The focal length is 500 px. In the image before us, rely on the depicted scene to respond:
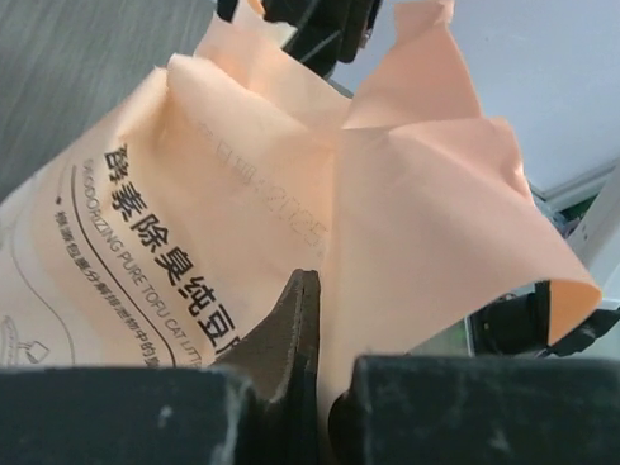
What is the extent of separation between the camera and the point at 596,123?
709 millimetres

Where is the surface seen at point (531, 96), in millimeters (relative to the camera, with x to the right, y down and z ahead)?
(308, -189, 672)

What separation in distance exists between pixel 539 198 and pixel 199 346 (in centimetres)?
80.1

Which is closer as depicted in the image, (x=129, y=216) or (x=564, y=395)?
(x=564, y=395)

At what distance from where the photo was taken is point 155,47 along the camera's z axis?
43.0 centimetres

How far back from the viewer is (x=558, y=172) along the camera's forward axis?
81.4 cm

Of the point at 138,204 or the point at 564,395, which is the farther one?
the point at 138,204

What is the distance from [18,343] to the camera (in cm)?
19.1

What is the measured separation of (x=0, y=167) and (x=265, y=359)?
0.990ft

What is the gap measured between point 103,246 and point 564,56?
0.630 meters

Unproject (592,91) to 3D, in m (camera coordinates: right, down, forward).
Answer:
(0.387, -0.193, 0.657)

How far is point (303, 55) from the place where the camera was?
20.6 centimetres

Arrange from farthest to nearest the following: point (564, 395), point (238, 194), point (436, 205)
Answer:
point (238, 194)
point (436, 205)
point (564, 395)

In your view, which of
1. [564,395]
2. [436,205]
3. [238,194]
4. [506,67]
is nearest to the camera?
[564,395]

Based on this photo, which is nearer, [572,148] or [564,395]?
[564,395]

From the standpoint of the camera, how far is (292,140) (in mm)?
163

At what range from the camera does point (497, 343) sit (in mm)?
544

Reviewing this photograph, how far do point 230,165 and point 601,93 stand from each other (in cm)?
67.3

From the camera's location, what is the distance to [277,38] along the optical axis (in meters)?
0.178

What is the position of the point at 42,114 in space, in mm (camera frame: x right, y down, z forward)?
(-183, -81, 343)

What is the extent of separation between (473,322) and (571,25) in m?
0.371

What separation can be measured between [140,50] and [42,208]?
283 millimetres

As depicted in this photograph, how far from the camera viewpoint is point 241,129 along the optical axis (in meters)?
0.165
